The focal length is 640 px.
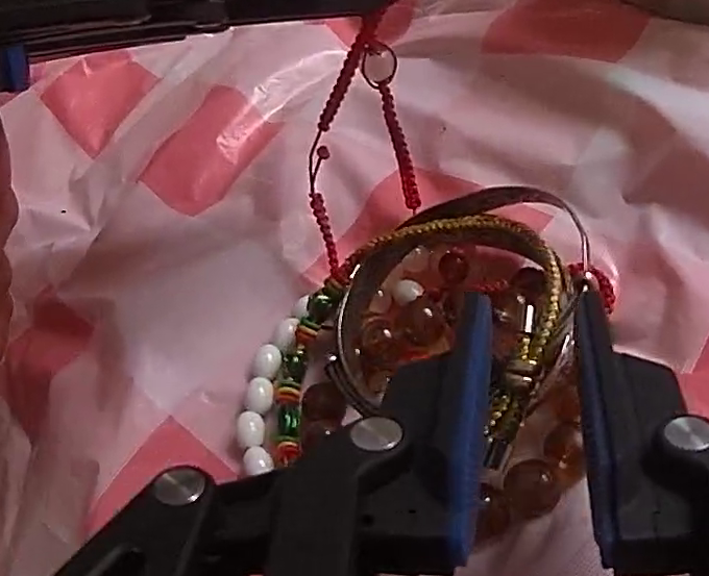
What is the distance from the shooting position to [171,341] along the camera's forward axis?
0.190 m

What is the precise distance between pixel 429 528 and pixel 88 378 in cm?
16.1

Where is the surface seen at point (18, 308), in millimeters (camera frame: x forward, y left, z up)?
(252, 147, -16)

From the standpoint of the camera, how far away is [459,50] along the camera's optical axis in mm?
224

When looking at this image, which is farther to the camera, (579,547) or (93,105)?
(93,105)

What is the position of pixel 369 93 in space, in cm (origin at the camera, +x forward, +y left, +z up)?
(23.2, -0.4, 7.2)

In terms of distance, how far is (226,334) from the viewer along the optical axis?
185mm

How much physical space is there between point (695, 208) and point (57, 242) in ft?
0.822

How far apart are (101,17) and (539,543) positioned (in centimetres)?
12.9

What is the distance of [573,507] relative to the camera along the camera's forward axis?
0.393ft

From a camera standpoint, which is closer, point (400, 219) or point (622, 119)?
point (622, 119)

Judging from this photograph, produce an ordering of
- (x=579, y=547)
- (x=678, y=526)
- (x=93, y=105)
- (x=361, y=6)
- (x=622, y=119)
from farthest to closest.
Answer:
(x=93, y=105) > (x=622, y=119) > (x=361, y=6) > (x=579, y=547) > (x=678, y=526)

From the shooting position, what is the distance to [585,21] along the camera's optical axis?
19.6cm

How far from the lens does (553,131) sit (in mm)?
182

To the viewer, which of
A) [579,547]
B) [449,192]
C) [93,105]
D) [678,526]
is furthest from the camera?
[93,105]

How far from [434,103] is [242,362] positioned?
0.109 m

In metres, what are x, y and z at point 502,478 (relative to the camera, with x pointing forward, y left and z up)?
(0.127, -0.028, -0.040)

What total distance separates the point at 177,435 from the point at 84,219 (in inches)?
5.60

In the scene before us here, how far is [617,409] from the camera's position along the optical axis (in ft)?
0.262

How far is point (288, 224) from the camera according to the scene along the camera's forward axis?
20.2 centimetres

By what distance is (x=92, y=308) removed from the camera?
21.5cm

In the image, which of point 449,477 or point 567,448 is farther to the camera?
point 567,448

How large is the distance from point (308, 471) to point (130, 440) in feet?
0.395
